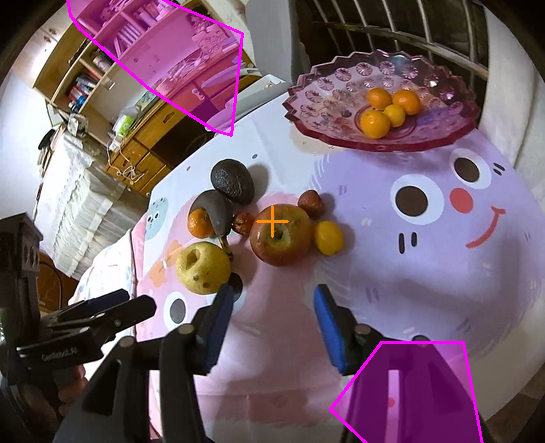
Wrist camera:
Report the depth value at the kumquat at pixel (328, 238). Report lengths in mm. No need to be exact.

200 mm

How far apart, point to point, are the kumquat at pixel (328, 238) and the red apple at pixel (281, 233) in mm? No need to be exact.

46 mm

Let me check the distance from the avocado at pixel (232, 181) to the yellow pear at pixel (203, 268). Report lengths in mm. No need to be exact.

125 mm

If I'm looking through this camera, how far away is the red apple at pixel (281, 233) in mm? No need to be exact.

201 mm

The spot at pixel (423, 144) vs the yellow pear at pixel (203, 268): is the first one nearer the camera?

Yes

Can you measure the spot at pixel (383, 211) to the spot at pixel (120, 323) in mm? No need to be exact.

265 mm

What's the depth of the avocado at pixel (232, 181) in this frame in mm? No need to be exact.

279 mm

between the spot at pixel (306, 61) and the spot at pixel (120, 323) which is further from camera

The spot at pixel (306, 61)

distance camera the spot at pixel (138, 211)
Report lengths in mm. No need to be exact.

1325 mm

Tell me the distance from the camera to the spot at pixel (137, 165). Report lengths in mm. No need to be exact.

1104 mm

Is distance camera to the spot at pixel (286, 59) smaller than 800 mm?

Yes

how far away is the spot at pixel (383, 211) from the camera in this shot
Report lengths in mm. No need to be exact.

207 mm

